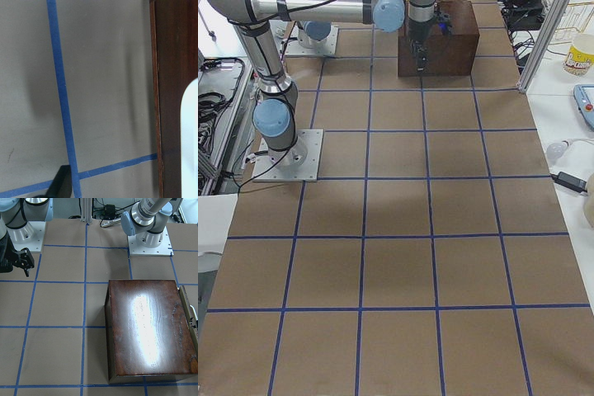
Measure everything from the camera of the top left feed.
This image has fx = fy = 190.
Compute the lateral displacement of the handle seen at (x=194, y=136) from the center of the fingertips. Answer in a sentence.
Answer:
Taken left-right from the claw, the handle seen at (x=194, y=136) is located 43 mm right.
